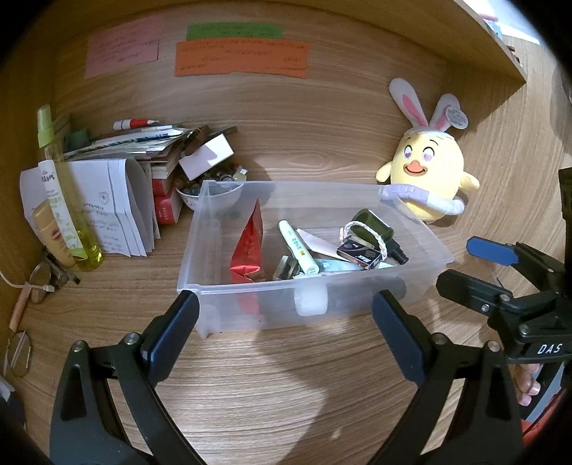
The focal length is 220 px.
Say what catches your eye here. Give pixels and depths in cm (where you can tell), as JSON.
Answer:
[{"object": "bench", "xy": [286, 375], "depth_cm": 15.7}, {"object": "yellow plush chick", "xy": [429, 171], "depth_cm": 30.1}, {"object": "yellow spray bottle", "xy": [60, 193]}, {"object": "red packet", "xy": [247, 250], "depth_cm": 18.8}, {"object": "clear plastic bin", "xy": [439, 250]}]

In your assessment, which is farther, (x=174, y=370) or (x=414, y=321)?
(x=174, y=370)

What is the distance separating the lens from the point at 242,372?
155mm

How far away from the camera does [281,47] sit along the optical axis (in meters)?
0.254

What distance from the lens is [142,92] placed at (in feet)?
0.788

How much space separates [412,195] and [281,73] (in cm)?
28.7

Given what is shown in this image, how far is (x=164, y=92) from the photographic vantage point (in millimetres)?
253

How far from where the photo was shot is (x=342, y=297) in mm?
173

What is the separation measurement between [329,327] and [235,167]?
26.6 centimetres

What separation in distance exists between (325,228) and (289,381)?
225 mm

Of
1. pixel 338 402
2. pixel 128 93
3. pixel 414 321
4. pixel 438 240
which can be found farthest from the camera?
pixel 128 93

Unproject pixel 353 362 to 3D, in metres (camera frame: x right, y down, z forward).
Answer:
(0.063, 0.121, 0.168)

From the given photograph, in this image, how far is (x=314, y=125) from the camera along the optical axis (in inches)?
13.79

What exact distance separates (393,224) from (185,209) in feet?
1.058

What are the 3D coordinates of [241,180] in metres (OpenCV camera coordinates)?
(-0.064, -0.074, 0.311)

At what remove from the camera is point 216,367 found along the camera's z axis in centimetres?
15.5

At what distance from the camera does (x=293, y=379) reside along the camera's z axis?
0.154 m

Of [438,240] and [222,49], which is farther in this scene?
[222,49]
